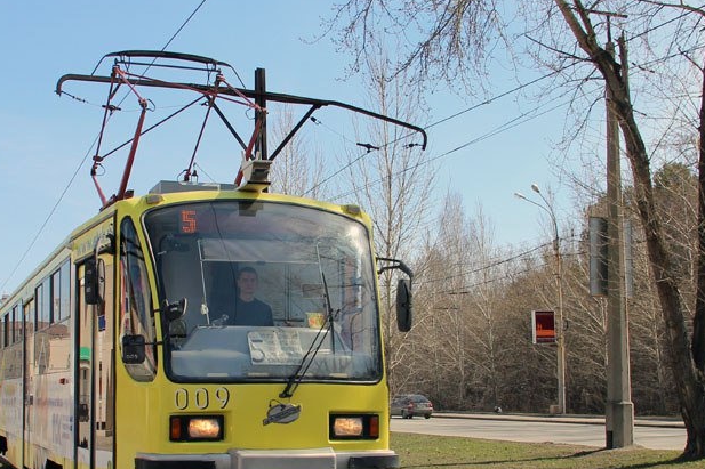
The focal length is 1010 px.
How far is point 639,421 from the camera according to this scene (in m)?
41.8

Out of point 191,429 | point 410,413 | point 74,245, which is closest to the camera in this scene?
point 191,429

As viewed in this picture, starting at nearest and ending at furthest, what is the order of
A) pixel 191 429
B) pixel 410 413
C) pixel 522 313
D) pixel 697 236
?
pixel 191 429 → pixel 697 236 → pixel 410 413 → pixel 522 313

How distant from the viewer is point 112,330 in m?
8.99

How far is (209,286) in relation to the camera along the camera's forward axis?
28.2ft

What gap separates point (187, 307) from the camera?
8440mm

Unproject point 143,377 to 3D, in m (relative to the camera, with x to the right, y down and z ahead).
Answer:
(-1.75, 1.19, 8.28)

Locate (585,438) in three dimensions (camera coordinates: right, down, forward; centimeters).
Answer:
(661, 582, 2872)

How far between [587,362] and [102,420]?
4689cm

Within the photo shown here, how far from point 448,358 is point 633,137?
157 ft

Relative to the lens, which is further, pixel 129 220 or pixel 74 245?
pixel 74 245

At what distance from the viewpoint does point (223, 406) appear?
8191mm

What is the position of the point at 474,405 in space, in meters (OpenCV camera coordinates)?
(7.94, 11.19, 65.61)

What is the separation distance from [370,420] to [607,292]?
12.3 meters

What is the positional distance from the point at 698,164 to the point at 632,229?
2.77 m

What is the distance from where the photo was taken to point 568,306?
170ft

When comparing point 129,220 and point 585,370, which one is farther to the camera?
point 585,370

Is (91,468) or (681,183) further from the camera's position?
(681,183)

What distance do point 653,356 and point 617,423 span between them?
2862cm

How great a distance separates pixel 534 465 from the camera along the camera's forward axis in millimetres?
18566

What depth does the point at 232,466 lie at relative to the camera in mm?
8026

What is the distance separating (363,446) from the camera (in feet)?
28.9

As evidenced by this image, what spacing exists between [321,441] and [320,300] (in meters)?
1.26
